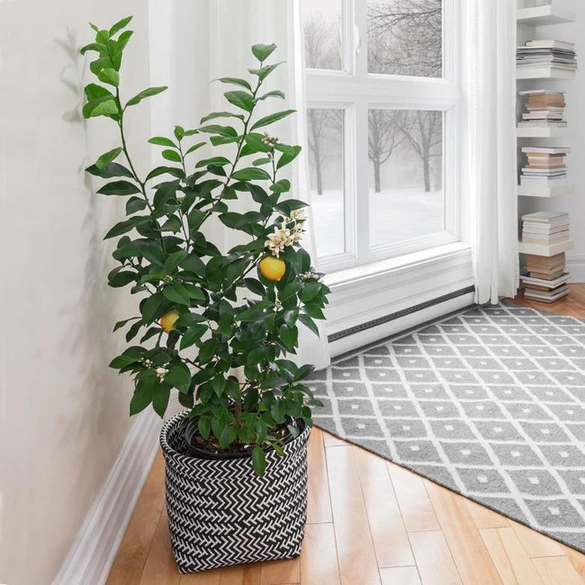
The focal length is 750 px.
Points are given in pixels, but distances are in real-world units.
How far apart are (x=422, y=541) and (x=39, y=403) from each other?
983 millimetres

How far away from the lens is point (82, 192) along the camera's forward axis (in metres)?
1.60

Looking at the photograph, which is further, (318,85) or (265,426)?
(318,85)

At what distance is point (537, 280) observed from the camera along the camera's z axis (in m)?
4.11

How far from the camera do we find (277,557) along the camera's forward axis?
1.72 metres

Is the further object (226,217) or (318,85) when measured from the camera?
(318,85)

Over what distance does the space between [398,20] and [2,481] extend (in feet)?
10.0

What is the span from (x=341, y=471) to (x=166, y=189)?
3.36ft

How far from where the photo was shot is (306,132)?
9.53 ft

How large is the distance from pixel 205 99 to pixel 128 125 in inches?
25.5

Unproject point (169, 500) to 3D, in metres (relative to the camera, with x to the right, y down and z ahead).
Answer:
(-0.28, 0.48, 1.73)

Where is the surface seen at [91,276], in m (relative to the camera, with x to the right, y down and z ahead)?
(-0.45, -0.04, 1.68)

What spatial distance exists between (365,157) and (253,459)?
7.02 ft

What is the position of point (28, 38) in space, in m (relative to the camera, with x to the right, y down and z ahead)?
(-0.45, -0.44, 1.29)

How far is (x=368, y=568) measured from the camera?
1.70 metres

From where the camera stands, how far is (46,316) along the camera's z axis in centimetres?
138

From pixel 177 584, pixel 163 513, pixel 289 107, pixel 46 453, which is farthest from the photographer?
pixel 289 107

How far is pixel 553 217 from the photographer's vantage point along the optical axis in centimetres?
408

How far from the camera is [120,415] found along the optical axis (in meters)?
1.96

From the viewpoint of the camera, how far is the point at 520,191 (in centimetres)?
408

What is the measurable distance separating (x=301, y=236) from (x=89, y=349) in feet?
1.76

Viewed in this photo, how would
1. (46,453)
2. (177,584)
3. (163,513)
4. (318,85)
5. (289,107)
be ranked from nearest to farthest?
(46,453), (177,584), (163,513), (289,107), (318,85)

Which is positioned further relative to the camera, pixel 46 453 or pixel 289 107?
pixel 289 107
